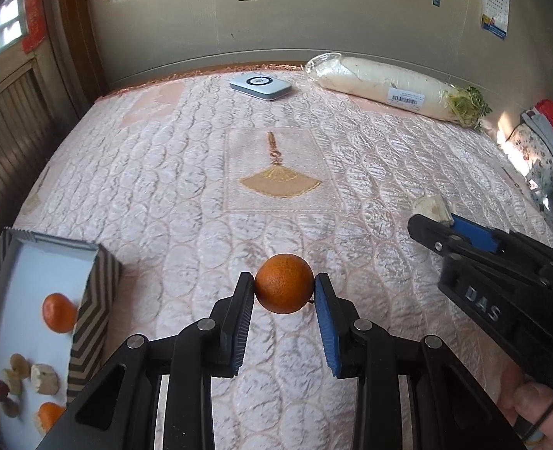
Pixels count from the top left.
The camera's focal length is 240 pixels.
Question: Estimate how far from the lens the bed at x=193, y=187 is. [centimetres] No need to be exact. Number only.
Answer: 22

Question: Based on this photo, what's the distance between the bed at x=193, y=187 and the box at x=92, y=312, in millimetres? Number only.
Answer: 148

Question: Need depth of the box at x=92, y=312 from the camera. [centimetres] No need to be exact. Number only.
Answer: 12

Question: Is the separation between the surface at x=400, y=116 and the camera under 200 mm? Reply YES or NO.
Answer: NO

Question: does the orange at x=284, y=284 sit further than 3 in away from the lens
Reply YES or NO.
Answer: YES

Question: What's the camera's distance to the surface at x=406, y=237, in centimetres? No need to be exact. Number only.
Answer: 19

